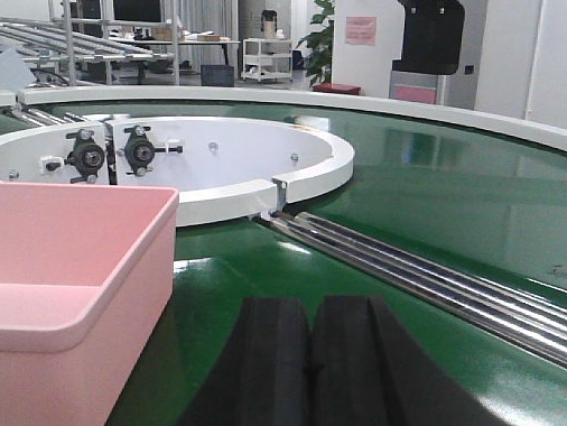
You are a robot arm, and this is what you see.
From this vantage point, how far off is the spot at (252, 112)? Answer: 1.498 m
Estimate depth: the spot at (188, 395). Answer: 0.394 m
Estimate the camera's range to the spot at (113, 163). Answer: 1.130 m
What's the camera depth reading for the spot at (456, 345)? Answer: 0.449 m
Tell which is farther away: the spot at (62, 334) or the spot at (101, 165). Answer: the spot at (101, 165)
